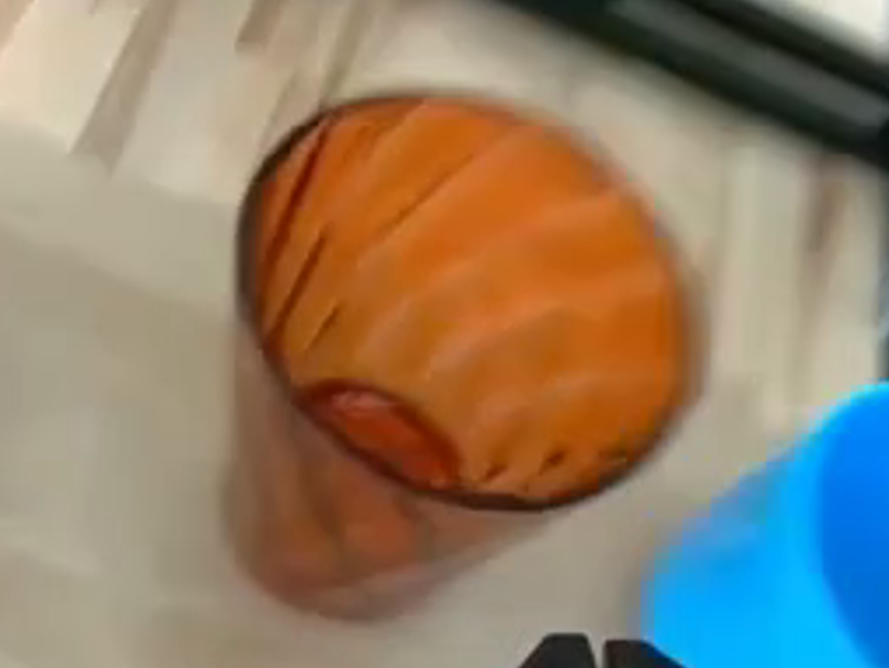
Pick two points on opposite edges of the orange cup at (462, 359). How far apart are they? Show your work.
True size ≈ 8.2 cm
Endpoints: (241, 349), (686, 370)
Size in pixels = √((686 − 241)² + (370 − 349)²) = 445 px
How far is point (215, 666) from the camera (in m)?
0.283
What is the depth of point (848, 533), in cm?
32.5
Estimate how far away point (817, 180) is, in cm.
64.3
